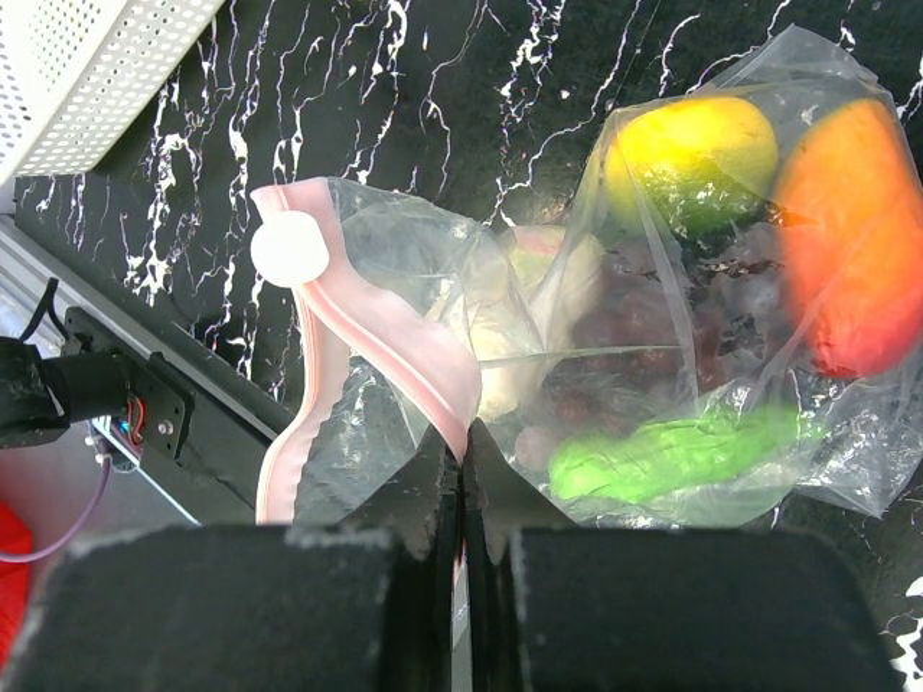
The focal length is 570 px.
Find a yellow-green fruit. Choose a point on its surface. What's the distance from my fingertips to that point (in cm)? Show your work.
Where the fingertips would meet: at (460, 425), depth: about 14.9 cm
Yellow-green fruit: at (697, 157), depth: about 23.2 cm
Ahead = object depth - fingertip depth = 23.2 - 14.9 = 8.3 cm
Right of the fingertips: about 9.7 cm
Down from the fingertips: about -10.0 cm
Total distance = sqrt(ahead^2 + right^2 + down^2) = sqrt(8.3^2 + 9.7^2 + (-10.0)^2) = 16.2 cm
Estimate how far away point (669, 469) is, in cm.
25.0
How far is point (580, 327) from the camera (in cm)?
26.1
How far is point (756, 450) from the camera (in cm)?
25.0
